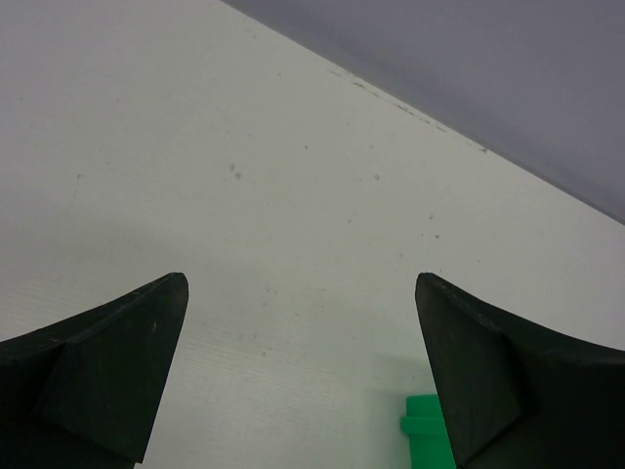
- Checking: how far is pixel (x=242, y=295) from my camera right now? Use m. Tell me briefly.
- Pixel (x=242, y=295) appears at a camera distance of 0.351 metres.
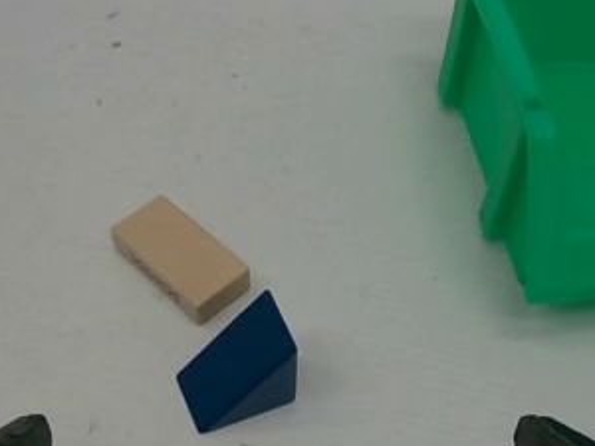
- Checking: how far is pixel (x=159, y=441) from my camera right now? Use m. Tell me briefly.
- Pixel (x=159, y=441) appears at a camera distance of 0.288 metres.
